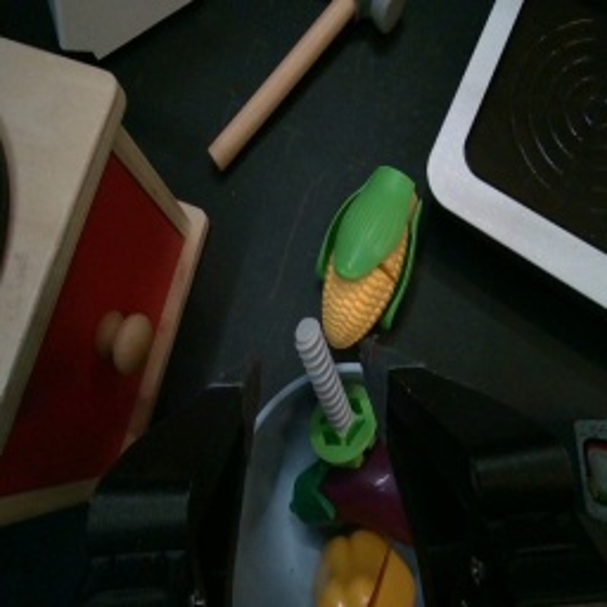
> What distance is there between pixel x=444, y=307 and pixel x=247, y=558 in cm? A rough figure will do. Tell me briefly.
Roughly 16 centimeters.
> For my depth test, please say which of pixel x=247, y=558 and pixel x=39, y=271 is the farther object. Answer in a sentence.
The more distant is pixel x=247, y=558.
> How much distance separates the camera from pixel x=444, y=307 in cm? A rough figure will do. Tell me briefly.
About 23 centimeters.
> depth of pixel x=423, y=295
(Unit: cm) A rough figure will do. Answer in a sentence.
I'd say 23 centimeters.
